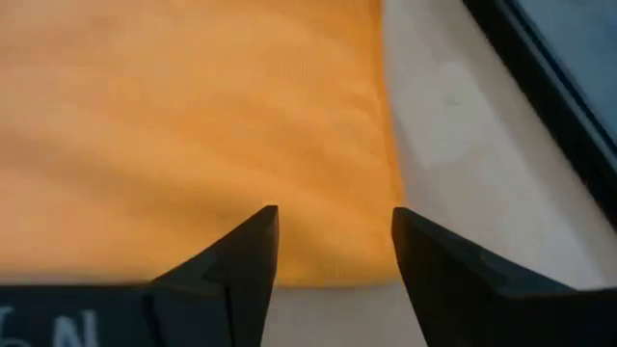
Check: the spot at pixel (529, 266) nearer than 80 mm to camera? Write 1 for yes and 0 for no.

0

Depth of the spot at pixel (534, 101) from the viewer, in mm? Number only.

218

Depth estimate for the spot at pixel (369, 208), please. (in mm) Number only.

171

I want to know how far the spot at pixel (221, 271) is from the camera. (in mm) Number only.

63

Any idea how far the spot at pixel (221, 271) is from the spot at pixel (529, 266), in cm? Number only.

18.4

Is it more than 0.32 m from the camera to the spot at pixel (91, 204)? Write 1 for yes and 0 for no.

0

